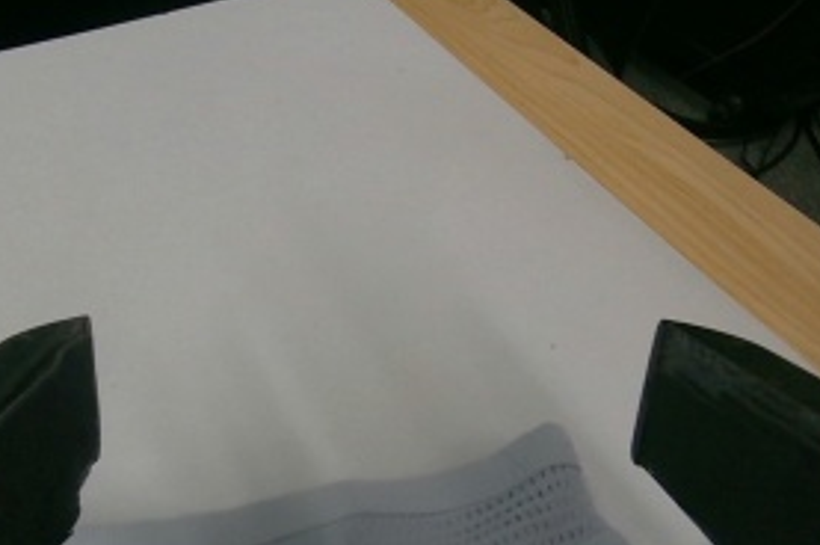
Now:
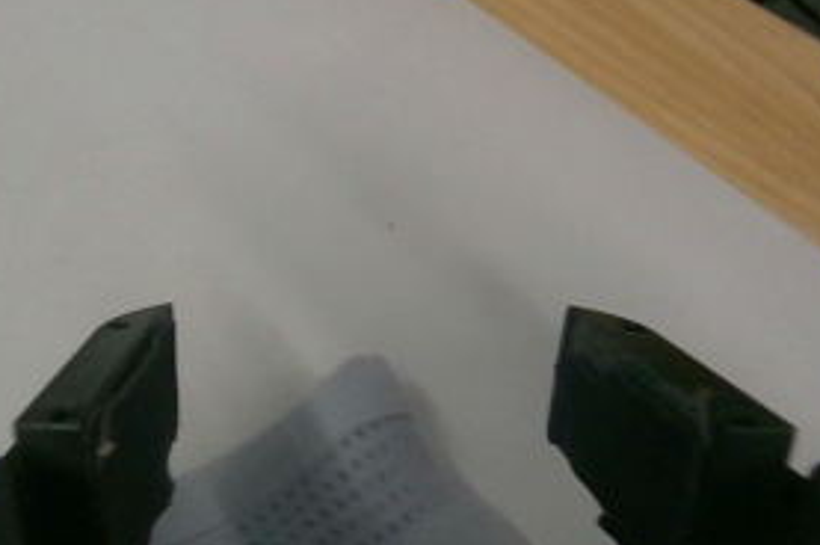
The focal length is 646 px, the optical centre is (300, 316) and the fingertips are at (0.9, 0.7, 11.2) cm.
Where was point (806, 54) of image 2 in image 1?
out of view
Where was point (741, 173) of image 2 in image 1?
[816, 360]
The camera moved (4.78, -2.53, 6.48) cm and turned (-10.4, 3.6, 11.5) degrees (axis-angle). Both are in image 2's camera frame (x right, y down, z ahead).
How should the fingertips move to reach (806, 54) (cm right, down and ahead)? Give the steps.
Same point in image 1: out of view, so can't triangulate
Estimated depth ≈ 22.0 cm
Right of the camera ≈ 17.4 cm
Down from the camera ≈ -9.0 cm
From the fingertips = (right, down, depth) - fingertips = (17.4, -9.0, 22.0) - (0.9, 0.7, 11.2) = (16.5, -9.7, 10.8) cm
Between the fingers? no
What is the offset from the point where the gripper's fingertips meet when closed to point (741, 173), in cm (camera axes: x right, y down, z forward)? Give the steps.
Same point in image 1: (816, 360)
Lens distortion: small
Without the rotation = (816, 360) rotated by (10.4, -3.6, -11.5) degrees = (748, 147)
Disparity in y = 147 - 173 = -26 px
Pixels from centre = 147 - 316 = -169 px
Depth = (focal length * move down - pixels from centre * move ahead) / disparity = (646 * (-2.53) - (-169) * 6.48) / (-26) = (-1634.38 - (-1095.12)) / (-26) = -539.26 / (-26) = 20.7 cm
Right of the camera ≈ 14.3 cm
Down from the camera ≈ -4.7 cm
From the fingertips = (right, down, depth) - fingertips = (14.3, -4.7, 20.7) - (0.9, 0.7, 11.2) = (13.4, -5.4, 9.5) cm
Between the fingers? no
